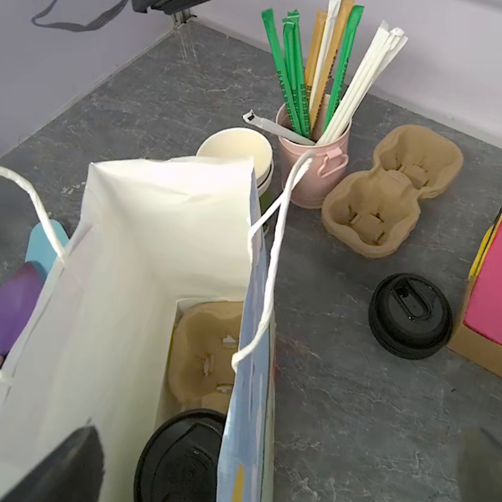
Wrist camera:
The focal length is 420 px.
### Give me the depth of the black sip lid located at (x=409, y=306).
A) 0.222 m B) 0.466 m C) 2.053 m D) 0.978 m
B

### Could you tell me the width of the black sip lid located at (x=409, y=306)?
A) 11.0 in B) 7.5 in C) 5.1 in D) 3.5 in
D

